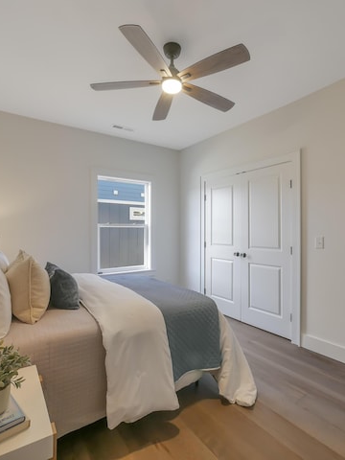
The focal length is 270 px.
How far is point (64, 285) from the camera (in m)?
1.802
